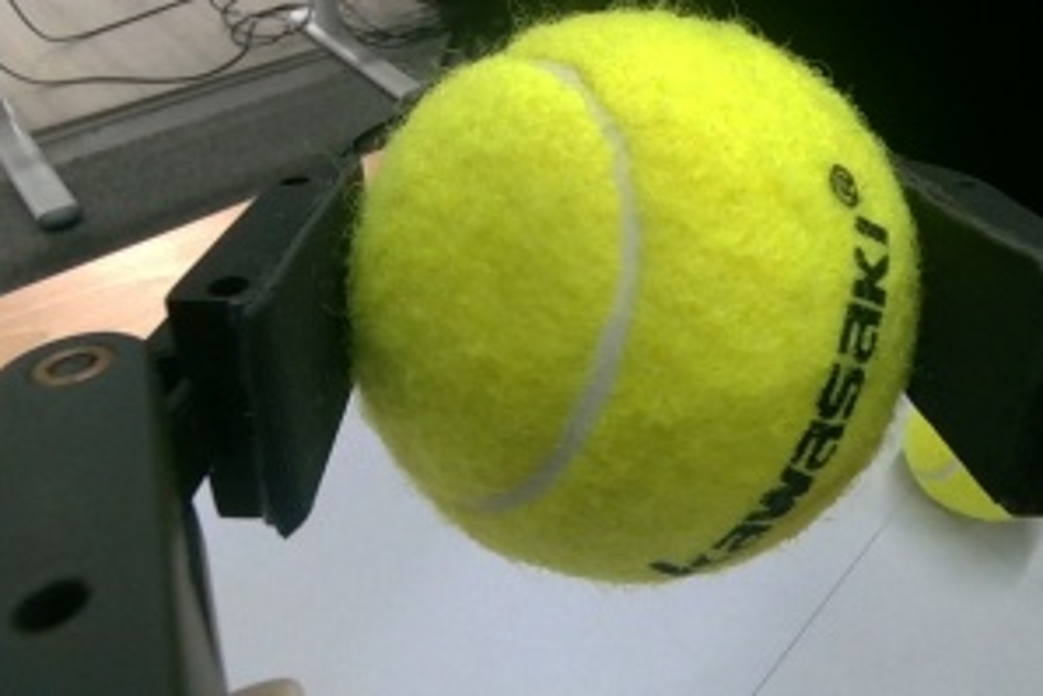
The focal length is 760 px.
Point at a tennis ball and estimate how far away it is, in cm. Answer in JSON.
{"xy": [635, 246], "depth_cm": 5.8}
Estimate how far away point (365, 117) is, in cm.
174.9
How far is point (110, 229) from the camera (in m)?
1.37
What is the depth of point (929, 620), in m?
0.32
